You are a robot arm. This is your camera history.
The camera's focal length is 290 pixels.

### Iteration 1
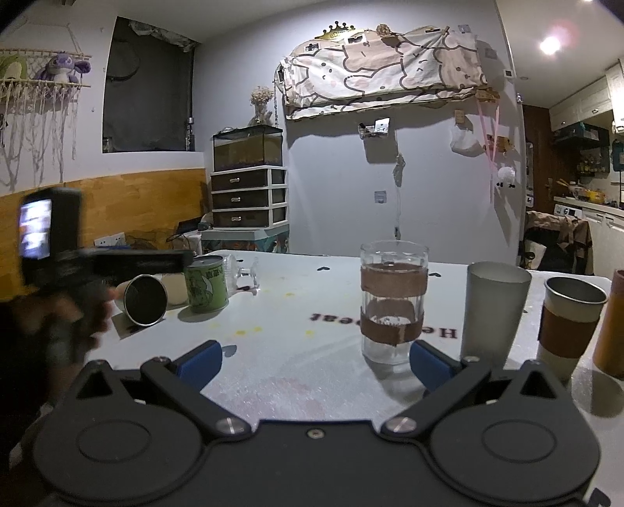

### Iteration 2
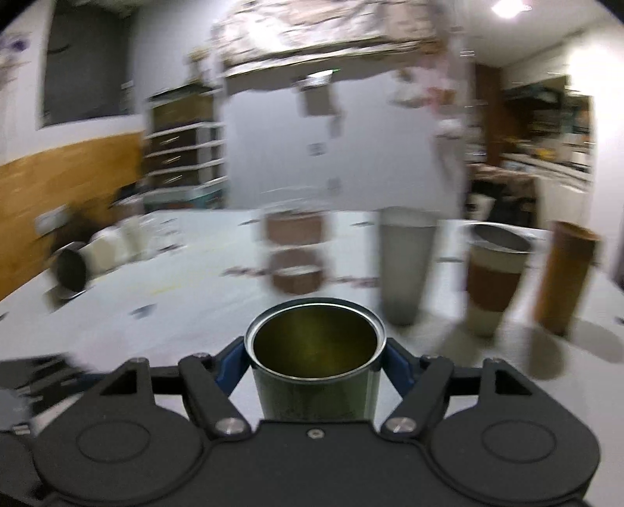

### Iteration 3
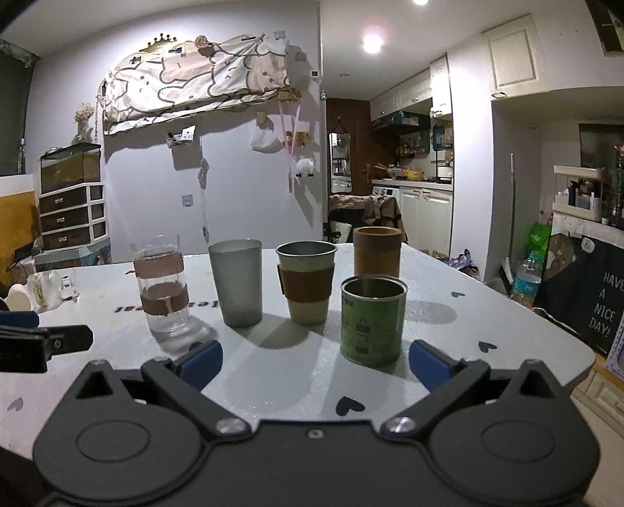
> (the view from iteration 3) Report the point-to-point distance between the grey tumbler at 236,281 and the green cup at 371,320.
It comes to 18.5 centimetres.
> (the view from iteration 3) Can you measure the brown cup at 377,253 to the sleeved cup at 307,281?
About 10.7 centimetres.

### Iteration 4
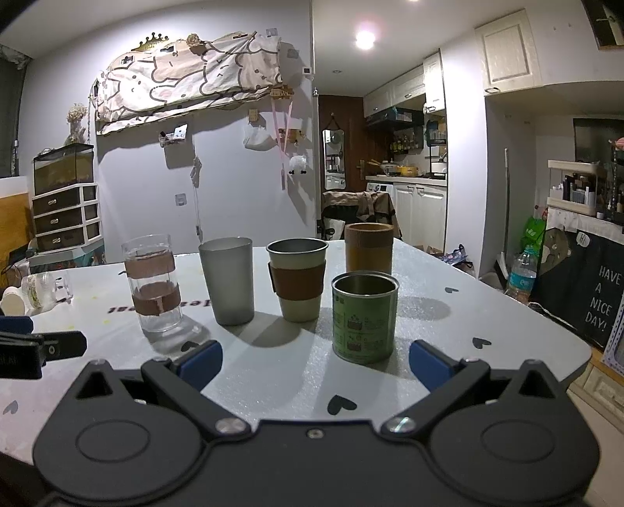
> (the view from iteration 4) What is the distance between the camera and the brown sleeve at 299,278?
Maybe 37.1 centimetres.
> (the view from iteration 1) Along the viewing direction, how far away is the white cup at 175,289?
Around 48.9 centimetres.
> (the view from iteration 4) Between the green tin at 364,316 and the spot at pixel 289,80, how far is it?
It's about 131.7 centimetres.
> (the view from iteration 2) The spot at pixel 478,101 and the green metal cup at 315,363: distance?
Somewhere around 353.5 centimetres.
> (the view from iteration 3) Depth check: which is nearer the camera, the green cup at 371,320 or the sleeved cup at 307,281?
It's the green cup.
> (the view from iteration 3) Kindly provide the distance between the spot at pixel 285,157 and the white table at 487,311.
I get 115.4 centimetres.
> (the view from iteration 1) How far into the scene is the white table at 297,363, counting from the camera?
32.6 centimetres, roughly.
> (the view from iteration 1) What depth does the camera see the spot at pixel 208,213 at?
164.5 centimetres, roughly.
